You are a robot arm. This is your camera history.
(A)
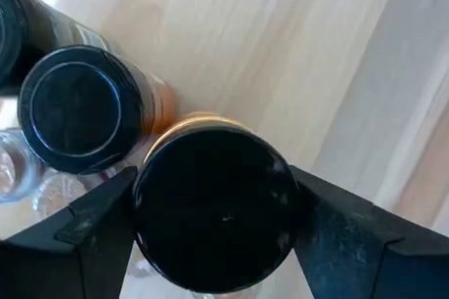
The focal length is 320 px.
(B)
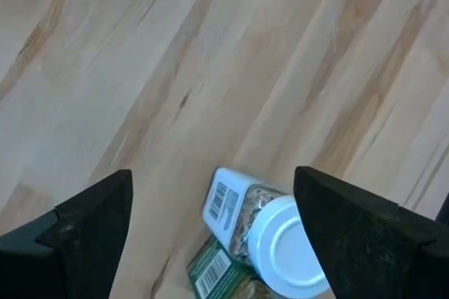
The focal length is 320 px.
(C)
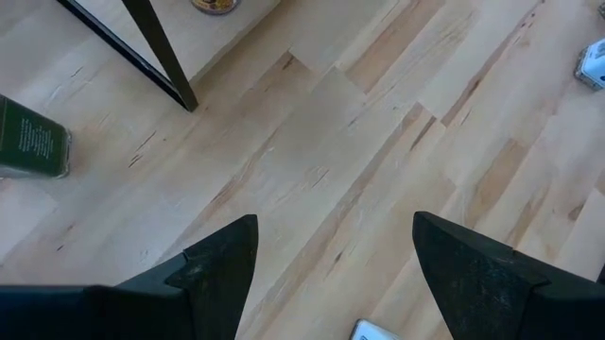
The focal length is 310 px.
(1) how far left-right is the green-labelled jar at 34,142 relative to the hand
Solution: 19.4 cm to the left.
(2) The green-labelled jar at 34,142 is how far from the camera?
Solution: Roughly 20.6 cm.
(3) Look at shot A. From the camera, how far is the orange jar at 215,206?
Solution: Roughly 8.5 cm.
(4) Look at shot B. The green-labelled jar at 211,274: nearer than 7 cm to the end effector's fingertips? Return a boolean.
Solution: False
